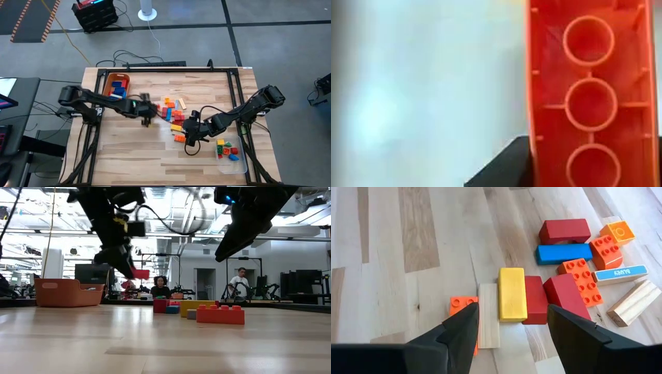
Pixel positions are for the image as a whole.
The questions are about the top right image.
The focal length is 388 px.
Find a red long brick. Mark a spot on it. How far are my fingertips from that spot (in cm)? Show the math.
Where the fingertips would meet: pixel (589, 157), depth ≈ 11.0 cm
Red long brick: pixel (593, 130), depth ≈ 9.0 cm
Ahead = object depth - fingertip depth = 9.0 - 11.0 = -2.0 cm
Right of the fingertips ≈ -0.1 cm
Down from the fingertips ≈ -1.0 cm
Total distance = √(ahead² + right² + down²) = √((-2.0)² + (-0.1)² + (-1.0)²) = 2.2 cm
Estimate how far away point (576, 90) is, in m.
0.093
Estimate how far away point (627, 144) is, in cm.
9.3
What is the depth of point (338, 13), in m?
0.321
